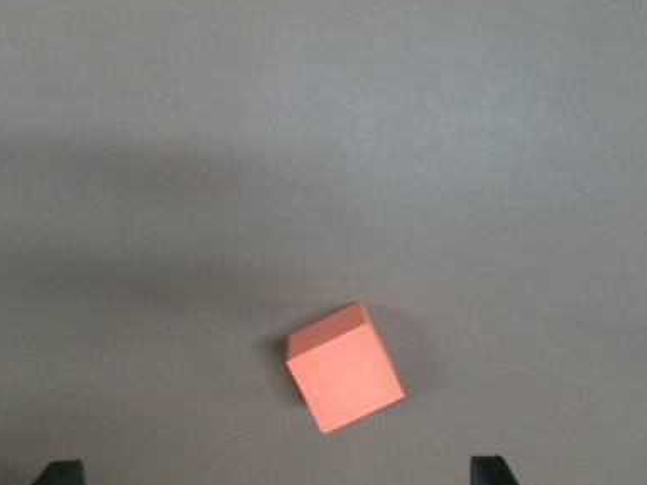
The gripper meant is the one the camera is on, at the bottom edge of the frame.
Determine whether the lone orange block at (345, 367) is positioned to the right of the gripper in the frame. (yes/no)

yes

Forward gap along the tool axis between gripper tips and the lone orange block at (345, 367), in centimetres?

Estimated 27.8 cm.

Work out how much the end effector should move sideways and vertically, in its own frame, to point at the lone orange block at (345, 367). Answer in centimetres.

Move the gripper 2.9 cm to the right and 6.7 cm down.

